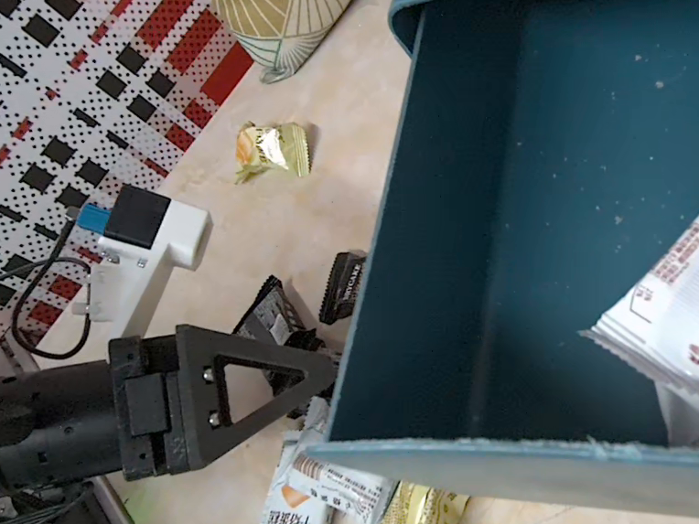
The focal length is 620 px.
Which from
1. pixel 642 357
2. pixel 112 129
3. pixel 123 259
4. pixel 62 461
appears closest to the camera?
pixel 642 357

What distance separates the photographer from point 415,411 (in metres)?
0.17

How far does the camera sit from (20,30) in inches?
26.28

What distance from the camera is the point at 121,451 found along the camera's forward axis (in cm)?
33.0

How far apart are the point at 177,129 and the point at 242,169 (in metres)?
0.20

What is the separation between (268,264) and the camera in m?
0.54

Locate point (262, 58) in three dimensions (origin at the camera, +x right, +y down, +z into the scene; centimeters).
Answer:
(-7.5, -18.2, 64.8)

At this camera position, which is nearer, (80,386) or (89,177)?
(80,386)

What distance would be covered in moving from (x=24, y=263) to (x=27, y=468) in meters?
0.43

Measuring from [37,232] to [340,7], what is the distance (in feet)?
1.22

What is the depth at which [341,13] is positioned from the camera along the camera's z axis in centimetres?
65.2

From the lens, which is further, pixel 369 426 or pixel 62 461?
pixel 62 461

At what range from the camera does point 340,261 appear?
18.68 inches

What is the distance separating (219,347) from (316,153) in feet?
0.86

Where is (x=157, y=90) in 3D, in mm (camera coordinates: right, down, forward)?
(-189, -168, 743)

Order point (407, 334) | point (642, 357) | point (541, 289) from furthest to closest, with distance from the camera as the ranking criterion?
point (541, 289)
point (407, 334)
point (642, 357)

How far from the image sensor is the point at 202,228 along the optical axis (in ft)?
1.29

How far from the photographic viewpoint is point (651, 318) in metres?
0.13

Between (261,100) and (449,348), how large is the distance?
1.733 ft

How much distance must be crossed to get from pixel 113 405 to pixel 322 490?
0.397ft

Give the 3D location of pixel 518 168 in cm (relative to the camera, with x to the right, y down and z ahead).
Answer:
(6.0, -3.1, 21.1)

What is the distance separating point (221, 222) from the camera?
61.1cm

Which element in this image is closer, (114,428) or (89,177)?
(114,428)
